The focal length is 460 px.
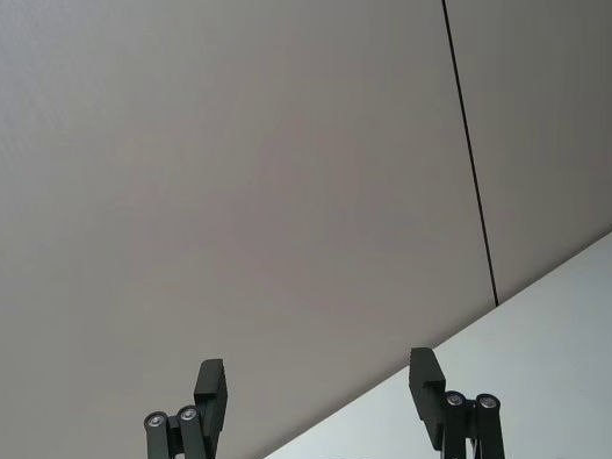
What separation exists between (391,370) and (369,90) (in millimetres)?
271

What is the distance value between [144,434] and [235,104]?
0.875 ft

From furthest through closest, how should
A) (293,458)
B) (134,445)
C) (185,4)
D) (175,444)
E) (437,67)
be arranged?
(437,67), (293,458), (134,445), (185,4), (175,444)

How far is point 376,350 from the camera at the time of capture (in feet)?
1.470

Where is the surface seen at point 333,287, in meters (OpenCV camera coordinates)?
(0.025, 0.052, 0.414)

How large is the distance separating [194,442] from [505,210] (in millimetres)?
441

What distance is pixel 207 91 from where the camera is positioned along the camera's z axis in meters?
0.336

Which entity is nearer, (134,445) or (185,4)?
(185,4)

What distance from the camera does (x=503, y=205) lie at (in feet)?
1.624

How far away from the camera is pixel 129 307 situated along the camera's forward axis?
33.7 cm

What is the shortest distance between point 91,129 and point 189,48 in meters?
0.091

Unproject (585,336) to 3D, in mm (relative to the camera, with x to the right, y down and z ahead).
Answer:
(260, 99, 432)

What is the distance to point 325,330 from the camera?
41.7 cm

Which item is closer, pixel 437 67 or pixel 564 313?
pixel 437 67

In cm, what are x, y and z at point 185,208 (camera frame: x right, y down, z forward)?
(-9.1, -1.6, 34.3)

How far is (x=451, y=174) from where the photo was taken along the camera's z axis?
45.5 cm

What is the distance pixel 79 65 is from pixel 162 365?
0.226 metres

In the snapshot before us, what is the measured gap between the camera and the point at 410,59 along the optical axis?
413 mm

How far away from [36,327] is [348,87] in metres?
0.302

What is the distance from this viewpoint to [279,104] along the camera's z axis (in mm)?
363

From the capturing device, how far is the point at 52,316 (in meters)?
0.315

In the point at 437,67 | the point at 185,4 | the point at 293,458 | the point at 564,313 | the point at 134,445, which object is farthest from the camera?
the point at 564,313

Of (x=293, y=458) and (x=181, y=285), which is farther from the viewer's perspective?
(x=293, y=458)
